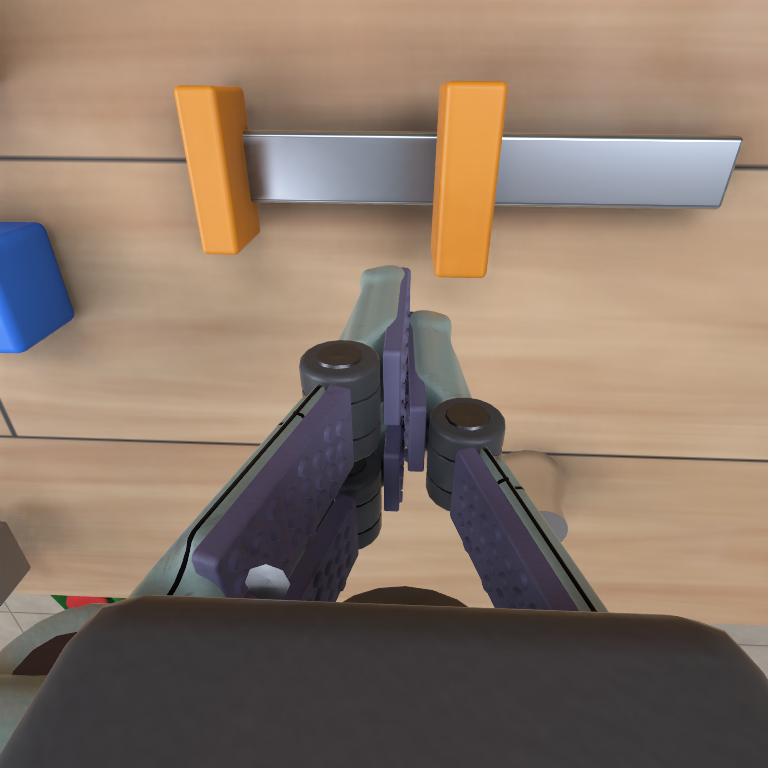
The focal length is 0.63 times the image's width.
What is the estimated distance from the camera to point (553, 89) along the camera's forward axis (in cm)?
18.9

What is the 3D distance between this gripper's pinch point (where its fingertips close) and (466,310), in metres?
0.114

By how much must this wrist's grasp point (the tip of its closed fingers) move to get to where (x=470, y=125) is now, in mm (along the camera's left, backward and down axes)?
(-20, -12, -71)

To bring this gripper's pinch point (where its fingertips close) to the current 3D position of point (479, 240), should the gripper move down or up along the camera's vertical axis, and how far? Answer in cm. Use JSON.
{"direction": "up", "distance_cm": 4.2}

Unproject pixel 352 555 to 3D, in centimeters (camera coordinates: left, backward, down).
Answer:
(0.6, -10.1, 3.5)

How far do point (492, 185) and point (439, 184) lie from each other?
0.016m

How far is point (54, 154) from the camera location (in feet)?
0.685

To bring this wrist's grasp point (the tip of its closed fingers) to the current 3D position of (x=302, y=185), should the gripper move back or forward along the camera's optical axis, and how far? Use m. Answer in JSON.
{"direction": "forward", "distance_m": 0.061}

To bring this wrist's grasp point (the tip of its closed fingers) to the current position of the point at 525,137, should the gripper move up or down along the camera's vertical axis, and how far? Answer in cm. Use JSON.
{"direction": "up", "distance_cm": 8.6}

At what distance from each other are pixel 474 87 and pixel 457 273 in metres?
0.054

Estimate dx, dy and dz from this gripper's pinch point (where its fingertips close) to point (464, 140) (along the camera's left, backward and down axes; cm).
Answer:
(-1.8, -1.4, -6.8)

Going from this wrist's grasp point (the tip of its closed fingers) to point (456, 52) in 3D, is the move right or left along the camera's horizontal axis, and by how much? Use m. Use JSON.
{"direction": "right", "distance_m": 0.021}

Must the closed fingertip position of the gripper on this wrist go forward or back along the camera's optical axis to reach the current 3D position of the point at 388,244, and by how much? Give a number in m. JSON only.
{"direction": "forward", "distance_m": 0.090}

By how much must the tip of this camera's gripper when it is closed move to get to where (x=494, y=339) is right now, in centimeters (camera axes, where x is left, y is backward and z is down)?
(-4.9, -11.2, -1.7)

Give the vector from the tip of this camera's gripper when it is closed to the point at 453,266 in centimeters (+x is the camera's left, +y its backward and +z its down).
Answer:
(-1.8, -3.4, -3.5)

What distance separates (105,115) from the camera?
20.0 cm

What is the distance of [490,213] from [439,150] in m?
0.026

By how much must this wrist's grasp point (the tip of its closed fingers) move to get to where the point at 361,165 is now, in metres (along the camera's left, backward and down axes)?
(0.015, -0.057, -0.079)

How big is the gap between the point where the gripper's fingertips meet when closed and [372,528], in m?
0.045

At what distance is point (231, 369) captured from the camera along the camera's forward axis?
0.852ft
